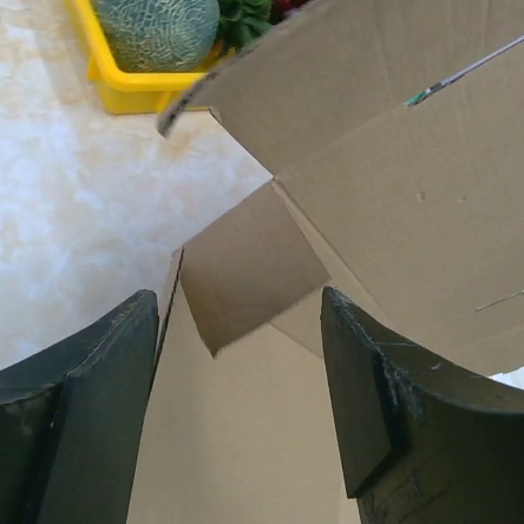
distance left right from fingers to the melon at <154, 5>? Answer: 7.3 centimeters left
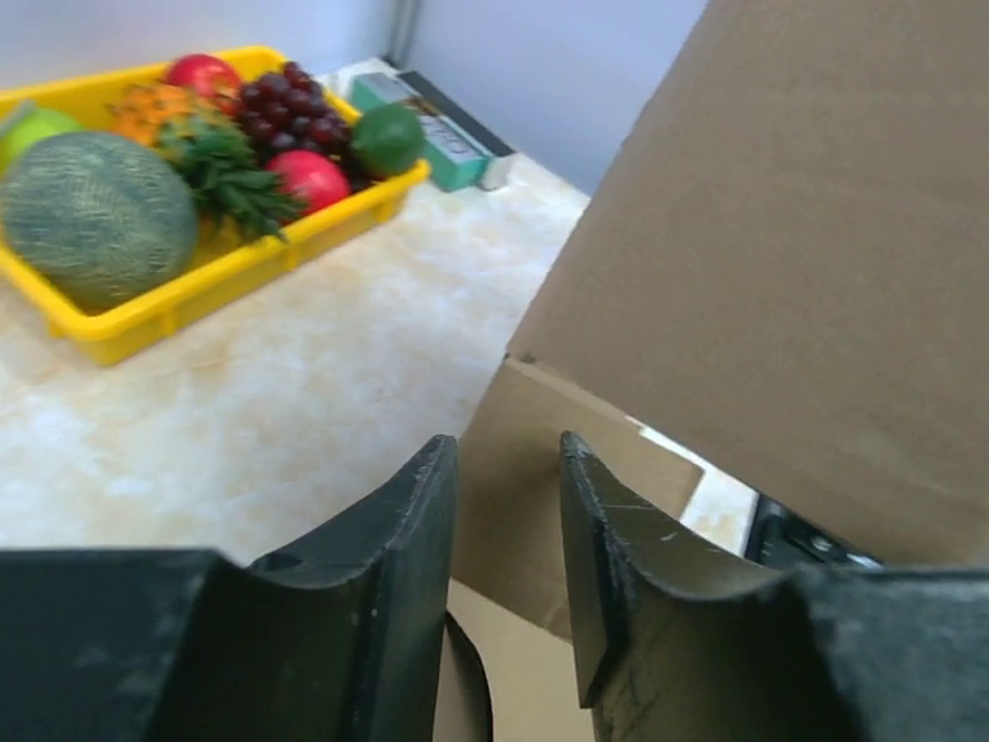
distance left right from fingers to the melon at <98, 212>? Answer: 26.3 centimeters left
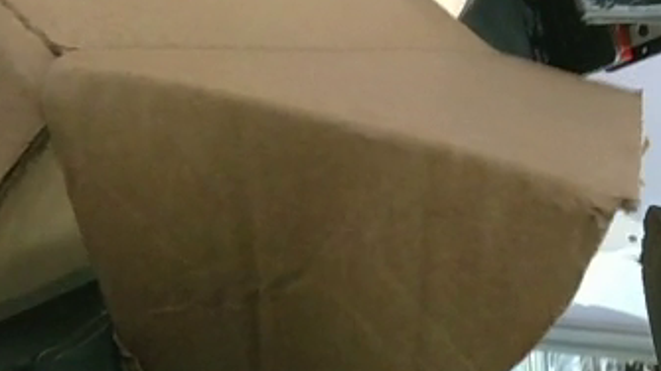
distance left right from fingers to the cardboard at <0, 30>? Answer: 5.9 centimeters left
